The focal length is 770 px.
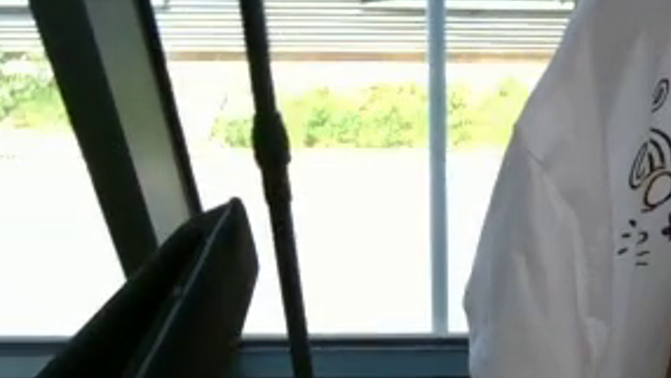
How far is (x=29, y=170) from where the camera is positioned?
141.0cm

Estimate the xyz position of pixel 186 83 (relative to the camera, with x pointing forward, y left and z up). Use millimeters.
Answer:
(1242, 214, 156)

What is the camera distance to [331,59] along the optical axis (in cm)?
119.7

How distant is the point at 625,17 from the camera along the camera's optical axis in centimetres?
49.8

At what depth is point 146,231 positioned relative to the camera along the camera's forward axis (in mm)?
1219

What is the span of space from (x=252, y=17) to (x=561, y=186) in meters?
0.30

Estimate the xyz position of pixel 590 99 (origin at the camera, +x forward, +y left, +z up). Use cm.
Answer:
(45.7, -15.8, 5.5)

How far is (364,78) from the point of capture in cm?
121.0

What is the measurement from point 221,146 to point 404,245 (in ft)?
1.23

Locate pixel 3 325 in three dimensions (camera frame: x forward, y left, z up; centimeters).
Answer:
(166.7, 65.0, -27.9)

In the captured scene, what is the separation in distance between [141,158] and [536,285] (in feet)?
2.63

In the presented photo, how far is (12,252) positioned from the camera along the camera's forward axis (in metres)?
1.54

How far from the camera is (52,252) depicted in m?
1.53

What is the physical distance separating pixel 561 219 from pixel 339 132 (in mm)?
811

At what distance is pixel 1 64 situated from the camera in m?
1.28

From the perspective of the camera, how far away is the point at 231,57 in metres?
1.21
